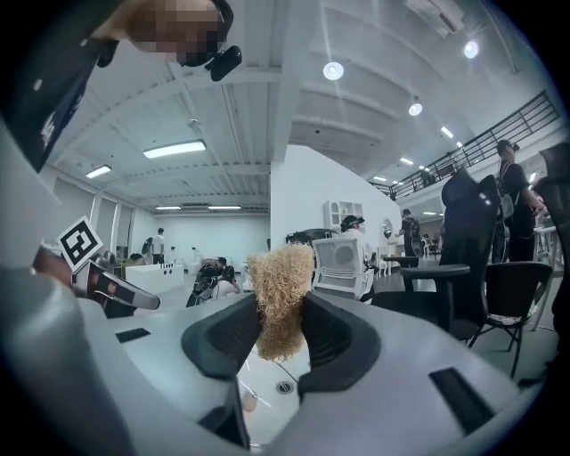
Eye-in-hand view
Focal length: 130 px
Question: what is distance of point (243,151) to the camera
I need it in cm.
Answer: 231.8 cm

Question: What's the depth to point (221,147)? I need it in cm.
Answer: 212.8 cm

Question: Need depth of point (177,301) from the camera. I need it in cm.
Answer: 218.3 cm

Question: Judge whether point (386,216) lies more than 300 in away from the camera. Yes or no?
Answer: no

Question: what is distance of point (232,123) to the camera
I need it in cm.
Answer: 164.3 cm

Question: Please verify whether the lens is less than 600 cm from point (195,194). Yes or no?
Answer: yes

